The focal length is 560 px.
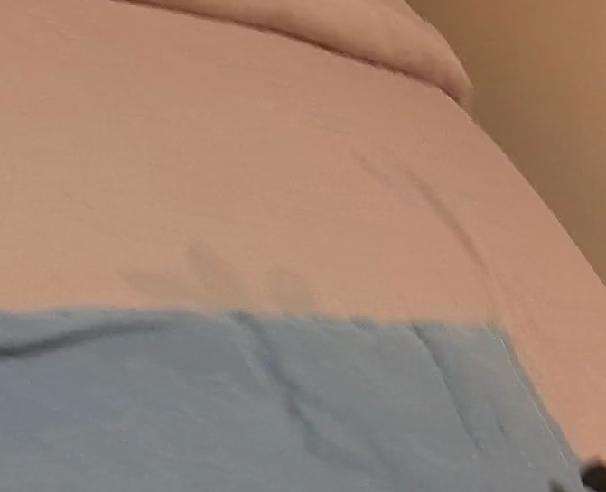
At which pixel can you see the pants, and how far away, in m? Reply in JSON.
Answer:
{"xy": [54, 475], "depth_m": 0.148}

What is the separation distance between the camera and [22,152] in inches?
10.35

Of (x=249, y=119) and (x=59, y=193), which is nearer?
(x=59, y=193)

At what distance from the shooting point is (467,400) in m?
0.279

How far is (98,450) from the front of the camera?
161 mm

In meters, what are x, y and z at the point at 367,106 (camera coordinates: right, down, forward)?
(0.063, -0.135, 0.521)

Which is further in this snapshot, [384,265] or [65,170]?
[384,265]

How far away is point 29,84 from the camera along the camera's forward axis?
1.026ft

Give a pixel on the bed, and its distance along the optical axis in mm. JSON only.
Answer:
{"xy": [36, 168], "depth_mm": 259}

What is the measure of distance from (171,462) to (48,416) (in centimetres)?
4.5

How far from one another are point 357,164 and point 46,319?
0.911ft

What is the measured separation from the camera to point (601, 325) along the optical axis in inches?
17.48

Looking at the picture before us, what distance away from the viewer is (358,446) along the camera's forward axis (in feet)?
0.724

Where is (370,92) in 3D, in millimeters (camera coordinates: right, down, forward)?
(72, -162, 564)

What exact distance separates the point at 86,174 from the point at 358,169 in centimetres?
20.4

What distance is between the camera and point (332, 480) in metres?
0.202

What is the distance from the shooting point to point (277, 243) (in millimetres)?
298

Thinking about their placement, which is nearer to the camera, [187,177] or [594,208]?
[187,177]

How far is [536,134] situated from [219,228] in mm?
1051
